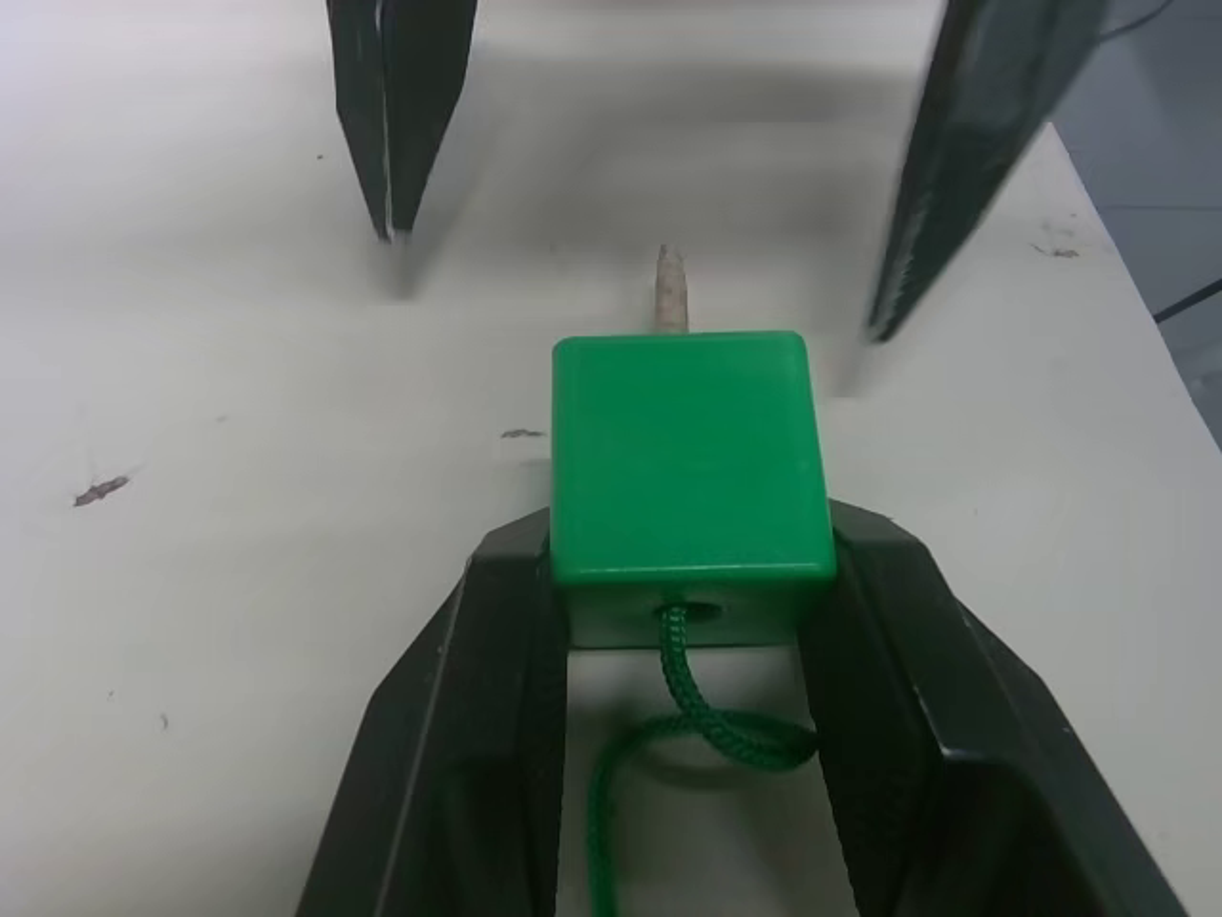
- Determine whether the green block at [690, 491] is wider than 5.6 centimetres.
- No.
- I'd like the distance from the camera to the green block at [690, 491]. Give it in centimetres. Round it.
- Approximately 8 centimetres.
